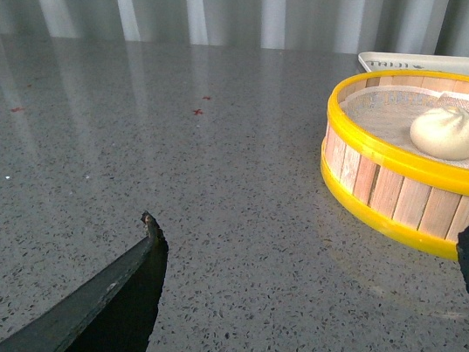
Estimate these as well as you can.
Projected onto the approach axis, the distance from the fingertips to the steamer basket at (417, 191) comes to 0.11 meters.
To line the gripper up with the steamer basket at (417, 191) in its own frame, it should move 0.08 meters right and 0.05 meters down.
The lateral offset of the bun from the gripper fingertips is 0.13 meters right.
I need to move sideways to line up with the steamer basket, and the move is 0.08 meters right.
